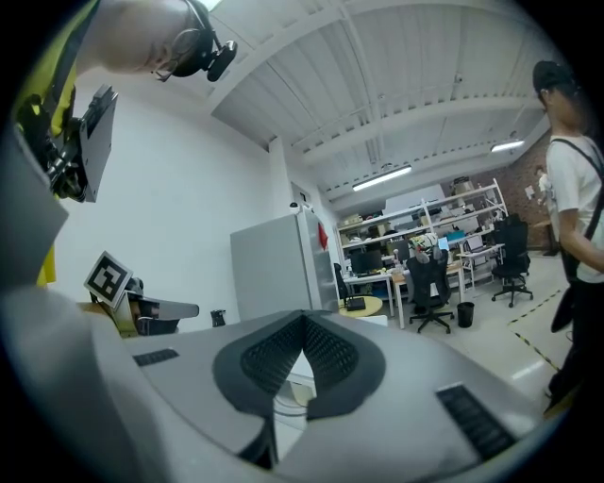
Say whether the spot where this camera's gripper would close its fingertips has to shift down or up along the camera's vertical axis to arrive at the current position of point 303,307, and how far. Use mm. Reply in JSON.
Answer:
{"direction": "down", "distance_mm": 273}

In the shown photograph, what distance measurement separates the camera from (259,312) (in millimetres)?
752

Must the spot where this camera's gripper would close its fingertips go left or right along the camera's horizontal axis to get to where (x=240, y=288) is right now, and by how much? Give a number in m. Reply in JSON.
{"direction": "left", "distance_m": 0.378}

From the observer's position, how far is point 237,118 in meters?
1.266

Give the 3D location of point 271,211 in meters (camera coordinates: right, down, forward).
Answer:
(-0.334, -0.305, 1.484)

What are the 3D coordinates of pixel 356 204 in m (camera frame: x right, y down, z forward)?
(1.401, -0.941, 3.526)

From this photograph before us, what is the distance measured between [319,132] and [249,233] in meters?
1.823

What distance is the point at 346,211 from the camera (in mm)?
4026

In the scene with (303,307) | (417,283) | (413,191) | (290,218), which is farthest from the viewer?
(413,191)

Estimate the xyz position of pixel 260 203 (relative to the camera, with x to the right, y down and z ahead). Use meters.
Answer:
(-0.422, -0.367, 1.354)

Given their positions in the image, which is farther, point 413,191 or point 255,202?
point 413,191

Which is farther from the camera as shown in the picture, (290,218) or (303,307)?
(290,218)

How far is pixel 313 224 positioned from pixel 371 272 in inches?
92.11

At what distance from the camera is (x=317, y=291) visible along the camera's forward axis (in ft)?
2.059

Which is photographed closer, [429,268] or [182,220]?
[182,220]

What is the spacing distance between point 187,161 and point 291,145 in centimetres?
148.3

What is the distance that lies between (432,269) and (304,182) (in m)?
1.945

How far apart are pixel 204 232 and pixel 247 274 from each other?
15.84 inches

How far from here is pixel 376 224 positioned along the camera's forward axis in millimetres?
3135

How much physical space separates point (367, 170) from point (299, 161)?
1.757 meters

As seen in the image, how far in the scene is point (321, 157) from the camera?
1997 mm

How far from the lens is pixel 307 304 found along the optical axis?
2.133 ft

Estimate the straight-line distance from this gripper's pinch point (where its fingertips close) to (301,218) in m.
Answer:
0.612

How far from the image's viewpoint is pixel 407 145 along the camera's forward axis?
6.568 ft

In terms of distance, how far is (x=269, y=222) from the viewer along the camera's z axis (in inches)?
30.50

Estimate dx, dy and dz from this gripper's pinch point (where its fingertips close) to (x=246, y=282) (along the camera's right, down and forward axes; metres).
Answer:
(-0.324, 0.199, 0.689)

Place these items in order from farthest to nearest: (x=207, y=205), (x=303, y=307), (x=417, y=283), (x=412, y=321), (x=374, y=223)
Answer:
(x=374, y=223) > (x=412, y=321) > (x=417, y=283) > (x=207, y=205) > (x=303, y=307)
